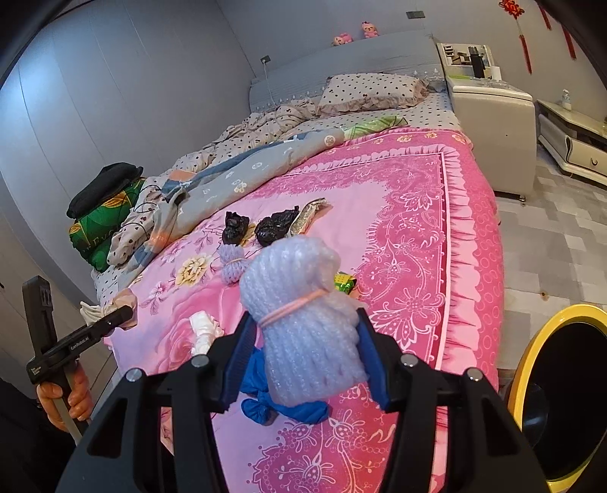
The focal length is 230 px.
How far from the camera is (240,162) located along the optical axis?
3.326 ft

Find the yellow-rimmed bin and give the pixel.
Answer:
(531, 364)

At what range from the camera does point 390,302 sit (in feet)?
0.828

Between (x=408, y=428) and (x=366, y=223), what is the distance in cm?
36.5

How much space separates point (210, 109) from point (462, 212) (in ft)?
7.827

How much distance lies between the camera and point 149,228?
910mm

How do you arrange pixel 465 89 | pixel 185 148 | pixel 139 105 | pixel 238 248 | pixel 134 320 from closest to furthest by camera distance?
1. pixel 134 320
2. pixel 238 248
3. pixel 465 89
4. pixel 139 105
5. pixel 185 148

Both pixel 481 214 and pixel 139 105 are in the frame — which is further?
pixel 139 105

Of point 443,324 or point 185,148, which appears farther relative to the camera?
point 185,148

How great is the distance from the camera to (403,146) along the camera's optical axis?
55.6cm

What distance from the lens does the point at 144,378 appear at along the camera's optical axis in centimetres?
5.9

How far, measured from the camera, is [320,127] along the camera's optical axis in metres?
1.257

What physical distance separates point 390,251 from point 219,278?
318 mm

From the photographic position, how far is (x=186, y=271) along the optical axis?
51.4 cm

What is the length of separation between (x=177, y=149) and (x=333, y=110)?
4.415 ft

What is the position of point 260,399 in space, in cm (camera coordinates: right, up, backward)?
(-4.1, -13.5, -19.2)

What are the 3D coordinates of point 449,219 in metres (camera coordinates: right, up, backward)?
(0.227, 0.061, -0.308)

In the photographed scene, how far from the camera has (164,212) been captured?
0.695m
